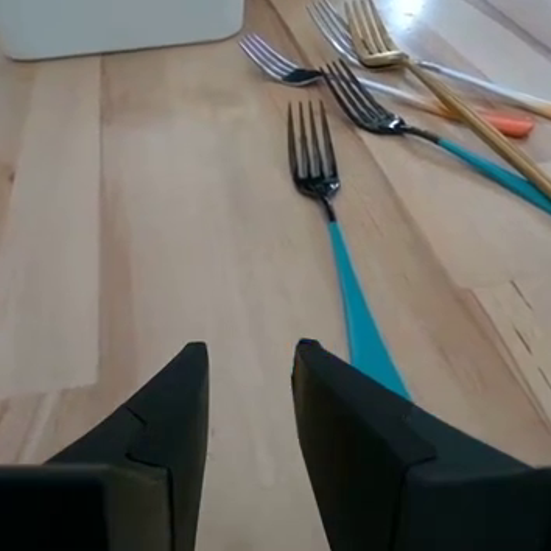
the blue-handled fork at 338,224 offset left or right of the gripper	5 centimeters to the right.
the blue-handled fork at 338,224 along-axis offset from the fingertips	12 centimeters.
